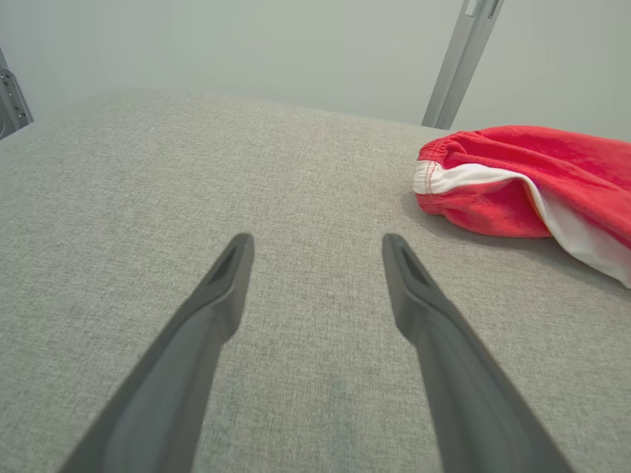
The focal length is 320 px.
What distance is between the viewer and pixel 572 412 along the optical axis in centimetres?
15.6

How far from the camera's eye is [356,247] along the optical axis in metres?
0.213

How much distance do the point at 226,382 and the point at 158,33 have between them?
730 millimetres

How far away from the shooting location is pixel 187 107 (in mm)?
349

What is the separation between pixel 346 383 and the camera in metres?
0.154

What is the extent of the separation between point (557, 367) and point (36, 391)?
254 millimetres

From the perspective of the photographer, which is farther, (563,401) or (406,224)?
(406,224)

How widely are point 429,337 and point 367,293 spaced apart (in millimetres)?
115

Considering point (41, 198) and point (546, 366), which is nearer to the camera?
point (546, 366)

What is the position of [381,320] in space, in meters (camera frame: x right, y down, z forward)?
(0.036, 0.046, 0.178)

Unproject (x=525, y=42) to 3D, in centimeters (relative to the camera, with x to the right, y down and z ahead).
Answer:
(40.4, -37.3, 59.6)

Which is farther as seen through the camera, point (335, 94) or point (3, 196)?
point (335, 94)

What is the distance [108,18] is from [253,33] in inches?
11.85

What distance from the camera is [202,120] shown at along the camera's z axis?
1.060 feet

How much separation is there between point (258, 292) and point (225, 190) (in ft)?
0.312

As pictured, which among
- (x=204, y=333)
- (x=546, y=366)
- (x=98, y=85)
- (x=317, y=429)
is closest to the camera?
(x=204, y=333)

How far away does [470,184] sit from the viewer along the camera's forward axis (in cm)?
20.6

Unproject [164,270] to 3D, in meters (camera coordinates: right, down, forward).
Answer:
(-0.087, 0.020, 0.183)

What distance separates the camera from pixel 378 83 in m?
0.661

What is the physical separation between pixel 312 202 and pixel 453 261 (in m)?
0.106

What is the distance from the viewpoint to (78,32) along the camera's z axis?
626 mm

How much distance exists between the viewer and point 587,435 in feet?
0.492

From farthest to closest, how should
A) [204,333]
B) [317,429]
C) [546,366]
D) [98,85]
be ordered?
[98,85] → [546,366] → [317,429] → [204,333]
